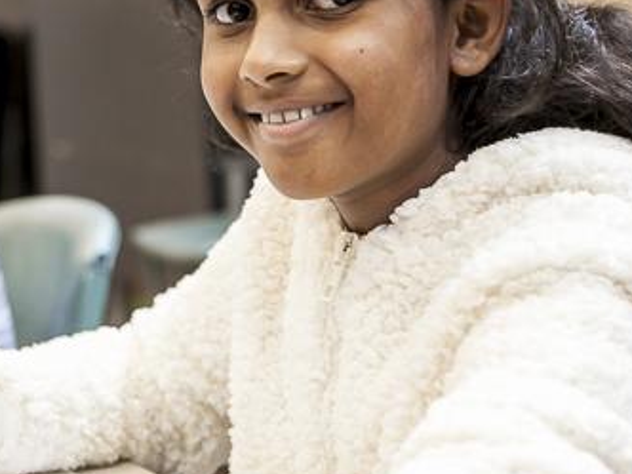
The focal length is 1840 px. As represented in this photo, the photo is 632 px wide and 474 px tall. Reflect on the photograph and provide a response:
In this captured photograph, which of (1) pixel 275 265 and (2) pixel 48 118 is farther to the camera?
(2) pixel 48 118

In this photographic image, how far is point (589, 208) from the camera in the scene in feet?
3.15

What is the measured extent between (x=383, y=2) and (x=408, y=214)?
0.42ft

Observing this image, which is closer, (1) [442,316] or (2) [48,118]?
(1) [442,316]

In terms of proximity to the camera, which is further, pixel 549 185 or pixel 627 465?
pixel 549 185

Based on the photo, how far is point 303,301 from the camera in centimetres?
116

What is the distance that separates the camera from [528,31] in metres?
1.11

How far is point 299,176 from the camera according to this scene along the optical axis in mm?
1075

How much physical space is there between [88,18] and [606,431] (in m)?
4.95

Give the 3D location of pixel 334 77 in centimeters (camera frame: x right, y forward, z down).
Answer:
(1, 105, -9)

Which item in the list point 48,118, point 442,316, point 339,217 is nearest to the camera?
point 442,316

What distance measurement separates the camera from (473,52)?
110cm

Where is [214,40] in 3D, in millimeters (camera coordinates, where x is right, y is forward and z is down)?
(-62, 1119, -120)

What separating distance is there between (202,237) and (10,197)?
2.35 metres

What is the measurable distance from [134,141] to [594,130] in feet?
14.7

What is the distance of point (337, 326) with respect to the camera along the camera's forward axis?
114 centimetres

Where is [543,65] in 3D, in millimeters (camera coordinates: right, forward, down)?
(134, 1094, -101)

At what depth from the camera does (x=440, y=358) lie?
101cm

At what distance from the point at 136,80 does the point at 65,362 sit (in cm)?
427

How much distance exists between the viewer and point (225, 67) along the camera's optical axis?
110cm

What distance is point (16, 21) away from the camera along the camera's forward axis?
648 centimetres

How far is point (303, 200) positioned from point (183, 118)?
4.07 meters

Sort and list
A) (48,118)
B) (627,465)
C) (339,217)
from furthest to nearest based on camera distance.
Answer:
(48,118) → (339,217) → (627,465)
